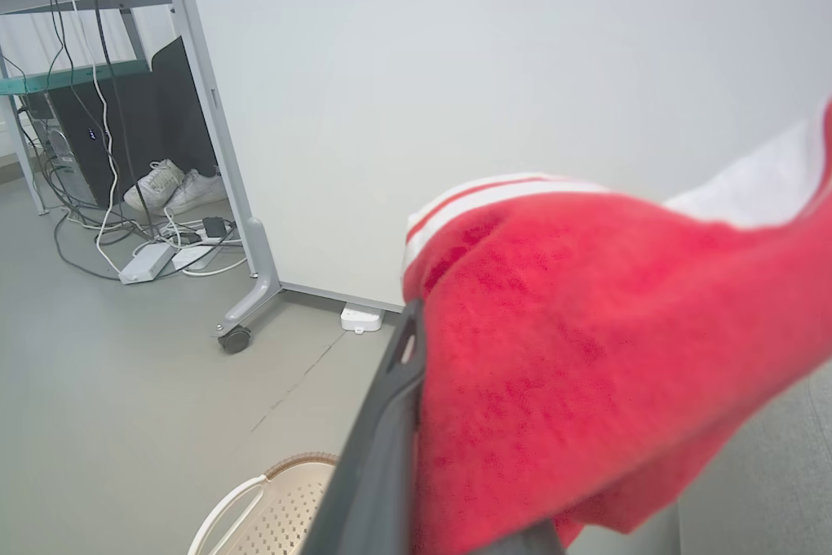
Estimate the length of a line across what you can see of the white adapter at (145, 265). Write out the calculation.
Real size ≈ 16.4 cm
Opposite edges: (130, 283), (165, 243)
Apparent size = sqrt((165 - 130)^2 + (283 - 243)^2) = 53 px
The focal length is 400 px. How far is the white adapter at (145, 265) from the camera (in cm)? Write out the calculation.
Distance from the camera = focal length * real size / apparent size = 400 * 16.4 / 53 = 123.8 cm
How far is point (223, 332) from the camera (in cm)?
86.0
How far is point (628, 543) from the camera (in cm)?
54.7
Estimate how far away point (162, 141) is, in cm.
160.3
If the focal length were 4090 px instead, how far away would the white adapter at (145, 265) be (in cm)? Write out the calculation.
Distance from the camera = focal length * real size / apparent size = 4090 * 16.4 / 53 = 1265.6 cm
